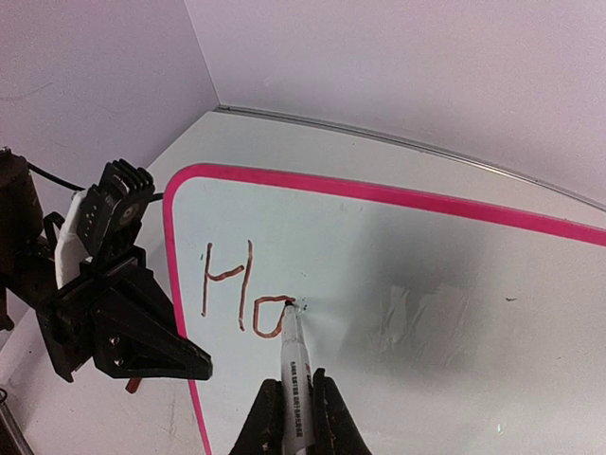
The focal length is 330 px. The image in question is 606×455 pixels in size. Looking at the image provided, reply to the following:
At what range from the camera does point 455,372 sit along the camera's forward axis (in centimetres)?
12.9

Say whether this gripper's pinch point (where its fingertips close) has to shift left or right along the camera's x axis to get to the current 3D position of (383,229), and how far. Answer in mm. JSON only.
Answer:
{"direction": "right", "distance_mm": 30}

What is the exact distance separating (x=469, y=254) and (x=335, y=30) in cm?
49.2

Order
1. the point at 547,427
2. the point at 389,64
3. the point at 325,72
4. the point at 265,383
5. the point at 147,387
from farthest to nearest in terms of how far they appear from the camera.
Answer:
the point at 325,72 → the point at 389,64 → the point at 147,387 → the point at 547,427 → the point at 265,383

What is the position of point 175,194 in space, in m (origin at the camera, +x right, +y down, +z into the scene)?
(-0.057, -0.016, 0.148)

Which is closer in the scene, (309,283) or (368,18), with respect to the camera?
(309,283)

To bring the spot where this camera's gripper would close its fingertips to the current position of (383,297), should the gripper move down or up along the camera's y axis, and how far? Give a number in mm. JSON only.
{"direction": "up", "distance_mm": 23}

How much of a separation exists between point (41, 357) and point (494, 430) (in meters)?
0.563

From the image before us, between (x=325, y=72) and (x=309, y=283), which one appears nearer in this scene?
(x=309, y=283)

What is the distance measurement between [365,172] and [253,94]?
1.177ft

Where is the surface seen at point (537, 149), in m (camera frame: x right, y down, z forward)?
(0.387, -0.127, 0.415)

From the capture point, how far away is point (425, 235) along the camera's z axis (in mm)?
115

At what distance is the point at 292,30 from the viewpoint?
511mm

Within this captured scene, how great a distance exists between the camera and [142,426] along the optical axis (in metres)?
0.302

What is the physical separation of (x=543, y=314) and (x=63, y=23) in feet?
2.190

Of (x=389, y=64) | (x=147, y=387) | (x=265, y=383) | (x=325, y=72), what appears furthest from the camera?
(x=325, y=72)

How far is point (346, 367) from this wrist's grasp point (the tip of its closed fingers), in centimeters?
6.1

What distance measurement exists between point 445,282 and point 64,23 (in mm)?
624

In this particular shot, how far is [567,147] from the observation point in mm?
376

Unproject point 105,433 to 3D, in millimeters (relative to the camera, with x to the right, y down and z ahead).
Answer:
(-232, 249, 296)

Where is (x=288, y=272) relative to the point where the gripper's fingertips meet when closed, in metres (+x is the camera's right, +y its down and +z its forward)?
(-0.006, -0.032, 0.047)

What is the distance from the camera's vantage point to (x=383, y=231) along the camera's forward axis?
0.120 metres

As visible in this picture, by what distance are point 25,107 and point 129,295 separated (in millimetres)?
442

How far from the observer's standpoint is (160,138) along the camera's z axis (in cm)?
65.6

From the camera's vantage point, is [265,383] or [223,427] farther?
[223,427]

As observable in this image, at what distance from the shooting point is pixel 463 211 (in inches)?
4.20

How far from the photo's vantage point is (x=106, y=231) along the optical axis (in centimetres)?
15.0
